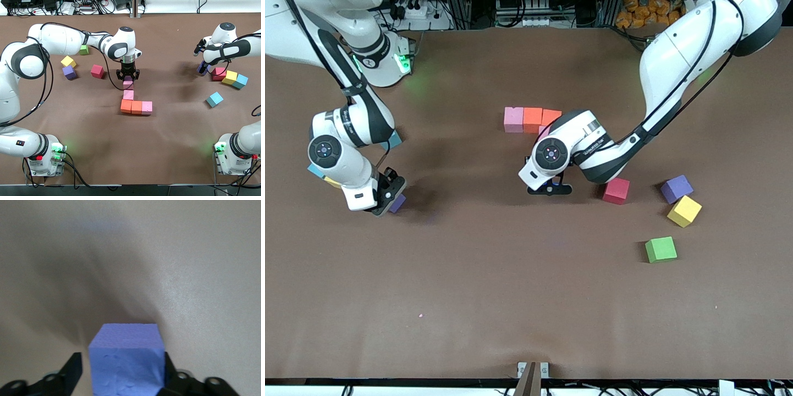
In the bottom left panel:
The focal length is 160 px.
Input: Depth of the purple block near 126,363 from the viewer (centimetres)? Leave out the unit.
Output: 11.7
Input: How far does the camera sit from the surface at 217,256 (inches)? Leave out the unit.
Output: 6.3
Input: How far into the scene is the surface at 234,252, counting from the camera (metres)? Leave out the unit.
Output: 0.160
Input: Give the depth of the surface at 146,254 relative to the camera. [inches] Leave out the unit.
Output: 6.4
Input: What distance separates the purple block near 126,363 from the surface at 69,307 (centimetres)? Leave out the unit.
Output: 9.7
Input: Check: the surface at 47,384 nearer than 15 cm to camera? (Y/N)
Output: Y
